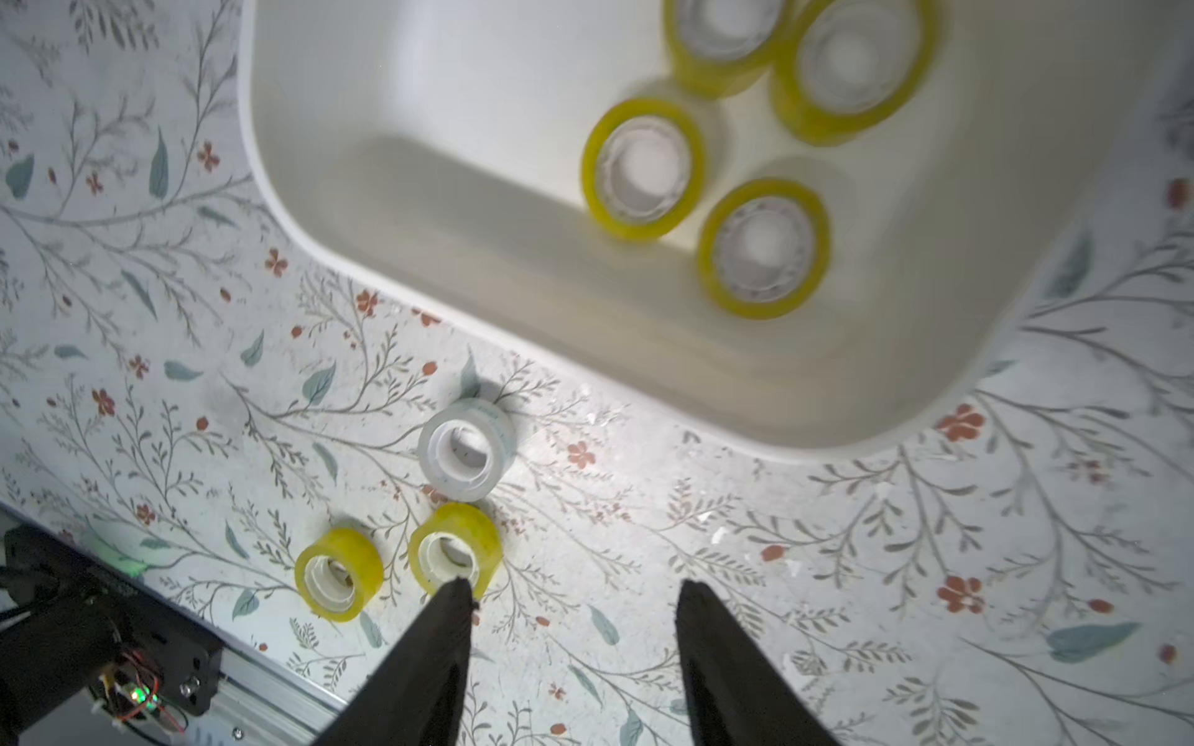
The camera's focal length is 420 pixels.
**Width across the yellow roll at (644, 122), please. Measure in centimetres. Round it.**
My estimate is 5 cm.

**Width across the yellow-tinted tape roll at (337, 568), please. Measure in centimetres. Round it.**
My estimate is 5 cm.

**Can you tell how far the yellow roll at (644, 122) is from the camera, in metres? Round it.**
The yellow roll at (644, 122) sits about 0.16 m away.

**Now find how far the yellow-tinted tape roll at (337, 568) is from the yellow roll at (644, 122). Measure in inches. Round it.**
~11 in

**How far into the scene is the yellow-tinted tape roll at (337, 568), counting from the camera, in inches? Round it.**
Around 10 in.

